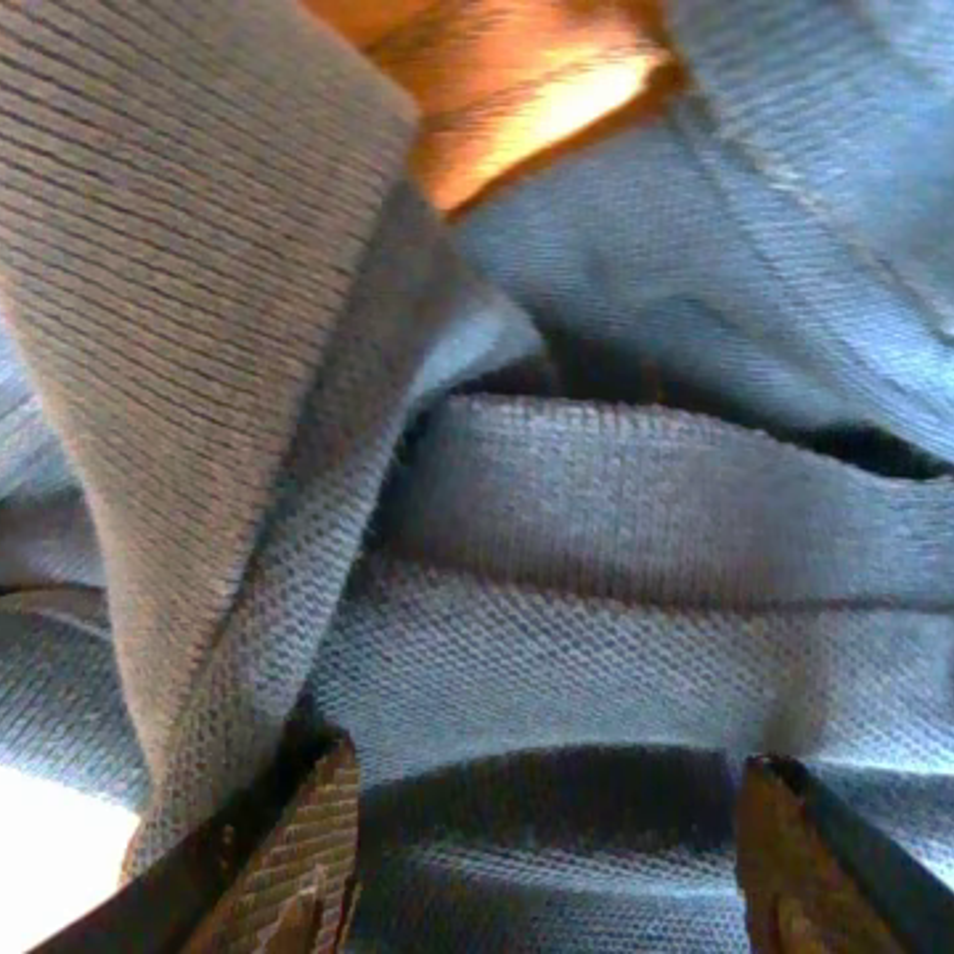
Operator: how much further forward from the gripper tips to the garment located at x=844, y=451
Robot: 4.0 cm
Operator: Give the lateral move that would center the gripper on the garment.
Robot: 4.2 cm right
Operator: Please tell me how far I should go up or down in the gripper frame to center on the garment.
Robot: 2.2 cm up
